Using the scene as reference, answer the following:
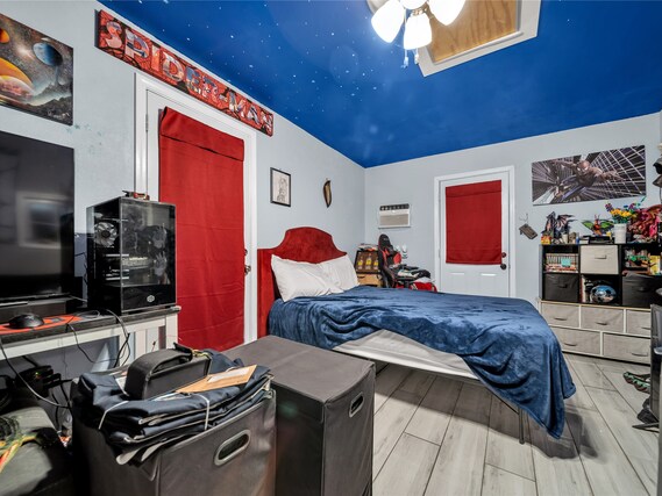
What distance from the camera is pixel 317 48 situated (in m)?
1.93

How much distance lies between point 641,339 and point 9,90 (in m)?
4.87

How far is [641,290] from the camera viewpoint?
8.45 feet

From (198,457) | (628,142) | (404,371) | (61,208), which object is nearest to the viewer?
(198,457)

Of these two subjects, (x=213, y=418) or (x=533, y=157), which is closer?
(x=213, y=418)

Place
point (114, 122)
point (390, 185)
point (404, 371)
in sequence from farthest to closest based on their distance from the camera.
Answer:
point (390, 185), point (404, 371), point (114, 122)

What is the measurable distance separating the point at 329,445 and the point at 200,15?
2.34m

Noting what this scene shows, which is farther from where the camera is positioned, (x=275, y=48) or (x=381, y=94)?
(x=381, y=94)

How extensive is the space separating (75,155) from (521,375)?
269cm

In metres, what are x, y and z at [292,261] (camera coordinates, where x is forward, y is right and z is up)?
(2.85, -0.40, -0.15)

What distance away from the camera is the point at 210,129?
2.13 meters

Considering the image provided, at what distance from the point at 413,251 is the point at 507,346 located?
2736mm

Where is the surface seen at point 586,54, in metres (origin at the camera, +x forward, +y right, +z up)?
(1.97, 1.88, 1.42)

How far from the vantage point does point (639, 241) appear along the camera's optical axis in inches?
103

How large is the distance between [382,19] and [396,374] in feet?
8.43

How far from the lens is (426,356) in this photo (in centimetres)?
185

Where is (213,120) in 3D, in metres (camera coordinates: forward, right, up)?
(2.23, -0.95, 1.04)

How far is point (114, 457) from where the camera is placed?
0.66m

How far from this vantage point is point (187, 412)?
2.19 feet

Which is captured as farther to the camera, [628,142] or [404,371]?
[628,142]

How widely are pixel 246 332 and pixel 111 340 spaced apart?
41.4 inches

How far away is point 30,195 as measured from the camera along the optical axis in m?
1.23

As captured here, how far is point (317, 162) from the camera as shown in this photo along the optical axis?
11.5 feet
